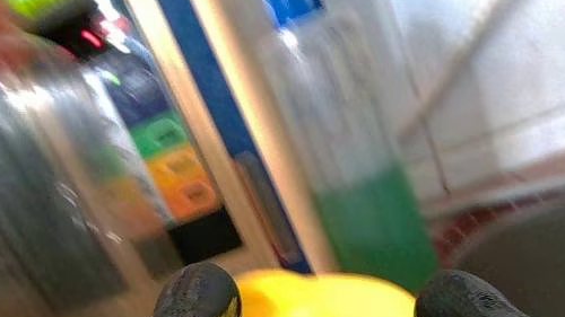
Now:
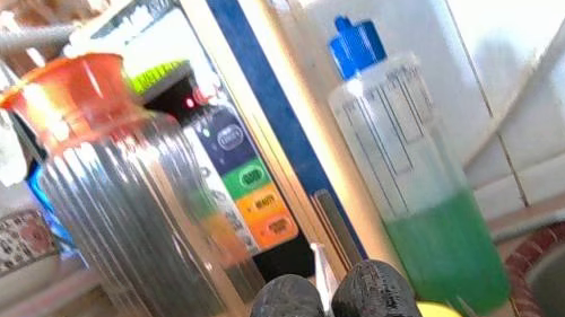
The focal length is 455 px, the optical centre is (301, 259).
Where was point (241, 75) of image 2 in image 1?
[155, 10]
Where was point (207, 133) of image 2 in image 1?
[114, 79]
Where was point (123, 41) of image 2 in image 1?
out of view
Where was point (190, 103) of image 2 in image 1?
[89, 36]
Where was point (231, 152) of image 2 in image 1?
[142, 104]
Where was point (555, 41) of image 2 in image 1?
[480, 26]
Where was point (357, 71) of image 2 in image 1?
[291, 18]
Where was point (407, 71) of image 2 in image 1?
[346, 26]
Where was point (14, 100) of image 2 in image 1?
out of view
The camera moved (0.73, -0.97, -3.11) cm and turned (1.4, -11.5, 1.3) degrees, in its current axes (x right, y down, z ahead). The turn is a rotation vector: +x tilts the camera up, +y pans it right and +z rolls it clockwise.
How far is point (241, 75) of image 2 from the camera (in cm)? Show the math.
In image 1: (155, 10)
Lens distortion: small
With the camera's turn undone = (155, 10) rotated by (-1.4, 11.5, -1.3) degrees = (247, 37)
Shift in y = 37 − 75 = -38 px
Pixels from centre = 37 − 259 = -222 px
Depth = (focal length × move down − pixels from centre × move ahead) / shift = (455 × (-0.97) − (-222) × (-3.11)) / (-38) = (-441.35 − 690.42) / (-38) = -1131.77 / (-38) = 29.8 cm
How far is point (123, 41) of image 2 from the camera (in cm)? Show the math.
In image 1: out of view, so can't triangulate
Estimated depth ≈ 30.8 cm
